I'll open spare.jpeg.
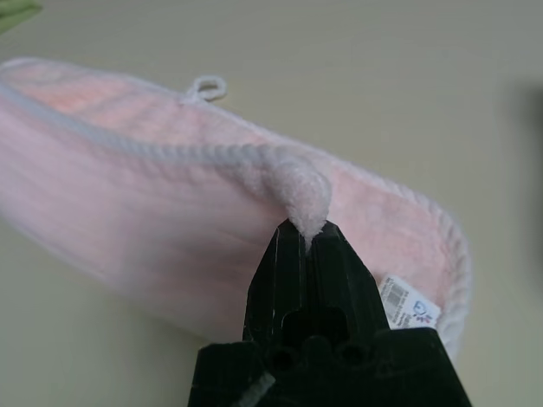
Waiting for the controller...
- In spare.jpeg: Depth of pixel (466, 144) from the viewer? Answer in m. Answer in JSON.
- {"estimate_m": 0.227}
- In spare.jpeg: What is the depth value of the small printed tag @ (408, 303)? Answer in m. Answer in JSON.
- {"estimate_m": 0.154}
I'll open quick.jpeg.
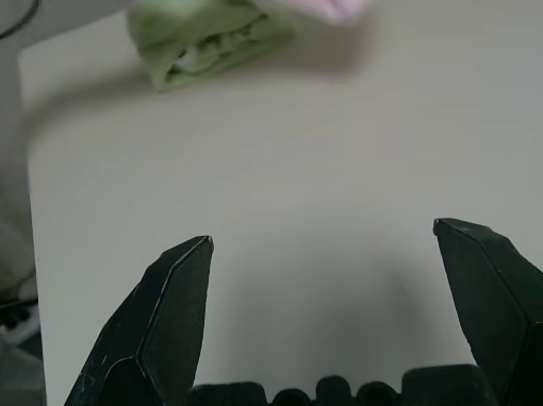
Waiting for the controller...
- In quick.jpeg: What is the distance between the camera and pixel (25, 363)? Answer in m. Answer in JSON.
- {"estimate_m": 0.952}
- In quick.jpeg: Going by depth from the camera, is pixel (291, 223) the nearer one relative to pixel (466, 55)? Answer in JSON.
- {"estimate": true}
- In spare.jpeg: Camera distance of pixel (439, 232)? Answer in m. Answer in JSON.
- {"estimate_m": 0.177}
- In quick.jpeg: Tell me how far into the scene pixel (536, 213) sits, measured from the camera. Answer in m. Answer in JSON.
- {"estimate_m": 0.221}
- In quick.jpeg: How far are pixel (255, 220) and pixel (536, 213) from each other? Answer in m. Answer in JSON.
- {"estimate_m": 0.149}
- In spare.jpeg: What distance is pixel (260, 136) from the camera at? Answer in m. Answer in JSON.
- {"estimate_m": 0.220}
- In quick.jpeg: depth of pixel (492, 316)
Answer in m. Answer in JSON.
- {"estimate_m": 0.089}
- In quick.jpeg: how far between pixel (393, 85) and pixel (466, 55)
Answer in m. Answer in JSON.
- {"estimate_m": 0.076}
